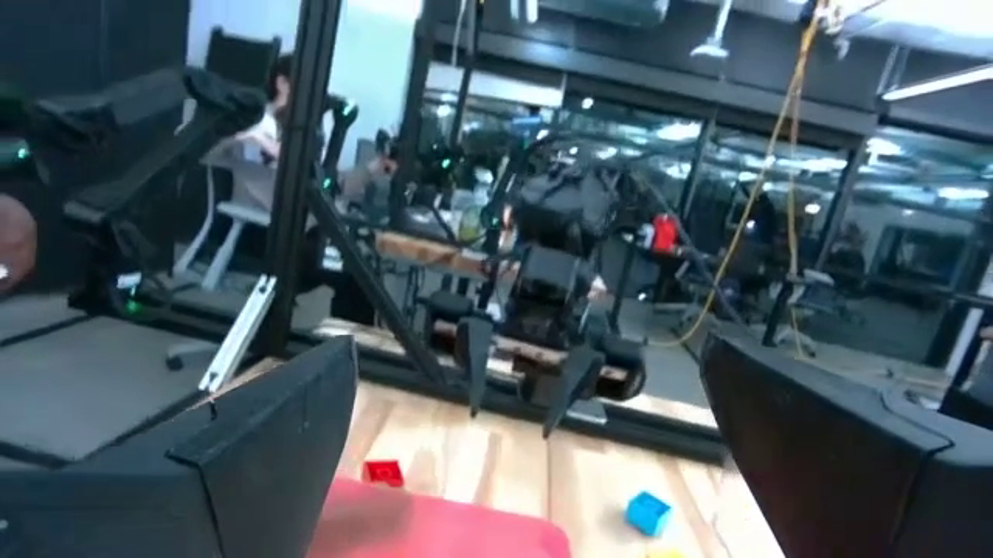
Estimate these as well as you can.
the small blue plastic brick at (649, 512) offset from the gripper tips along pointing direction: 267 millimetres.
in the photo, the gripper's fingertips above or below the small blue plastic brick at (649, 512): Above.
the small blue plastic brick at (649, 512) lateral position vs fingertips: 135 millimetres to the right.
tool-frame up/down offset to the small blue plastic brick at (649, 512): 318 millimetres down.
